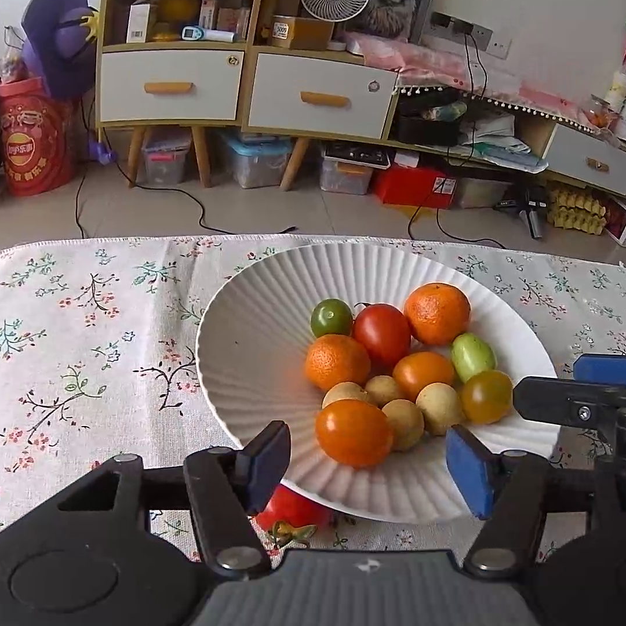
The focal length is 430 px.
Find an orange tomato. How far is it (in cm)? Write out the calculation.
Pixel: (353, 432)
Edges: (316, 433), (393, 433)
Size in pixels = 393 − 316 = 77 px
Actual size ≈ 3.4 cm
Depth = focal length × actual size ÷ size in pixels = 430 × 3.4 ÷ 77 = 19.0 cm
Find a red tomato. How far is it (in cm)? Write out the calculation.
Pixel: (382, 330)
Edges: (363, 309), (404, 356)
Size in pixels = √((404 − 363)² + (356 − 309)²) = 62 px
Actual size ≈ 3.7 cm
Depth = focal length × actual size ÷ size in pixels = 430 × 3.7 ÷ 62 = 25.7 cm
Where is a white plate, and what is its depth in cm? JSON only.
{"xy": [253, 335], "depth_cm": 24.3}
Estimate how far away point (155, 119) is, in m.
0.879
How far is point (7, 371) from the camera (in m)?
0.205
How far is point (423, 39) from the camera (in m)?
1.123
